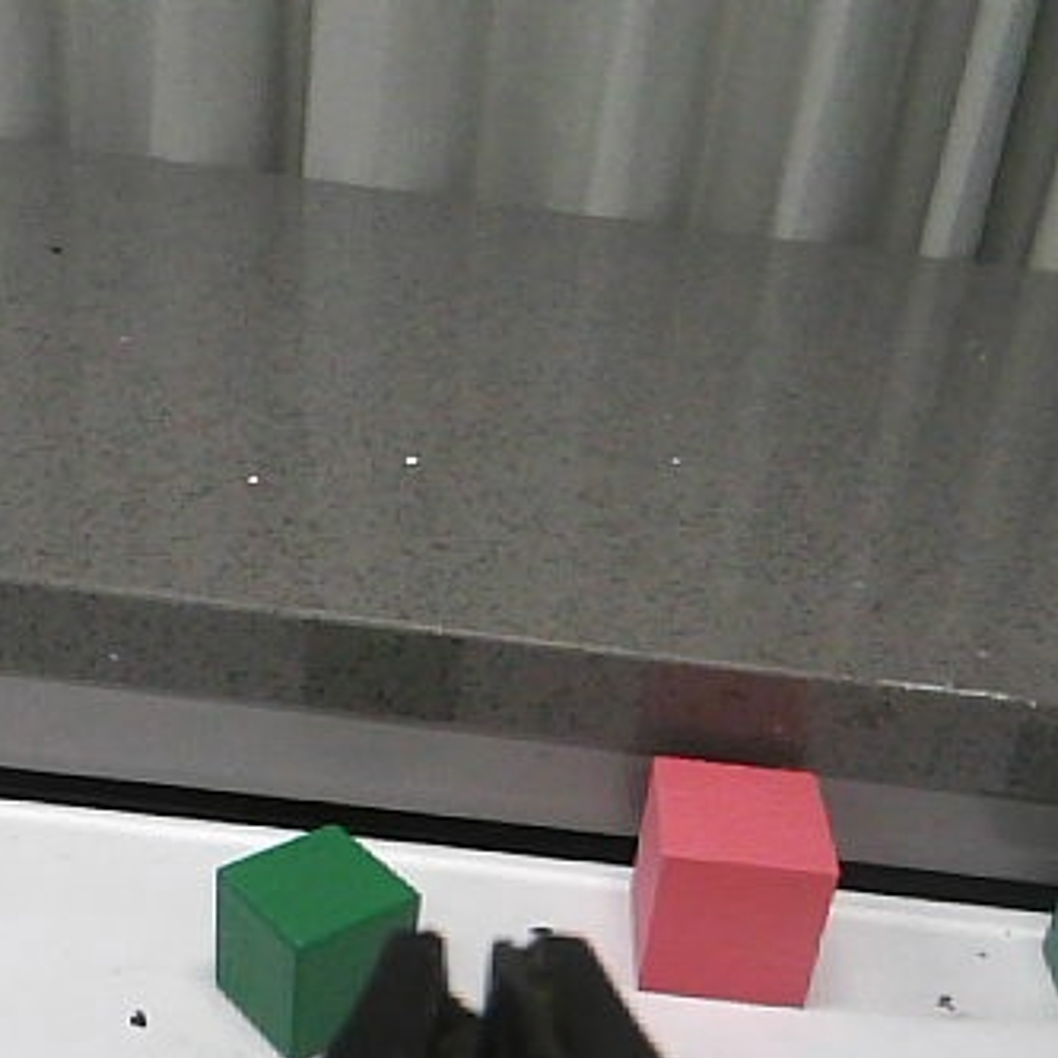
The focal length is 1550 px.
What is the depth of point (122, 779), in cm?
60.2
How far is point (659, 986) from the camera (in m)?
0.540
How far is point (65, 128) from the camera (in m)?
1.128
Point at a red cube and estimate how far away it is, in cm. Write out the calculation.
Location: (738, 872)
Edges: (721, 995), (749, 768)
Apparent span = √((749 - 721)² + (995 - 768)²) = 229 px
Physical span ≈ 8.0 cm
Distance = focal length · physical span / apparent span = 1550 · 8.0 / 229 = 54.1 cm
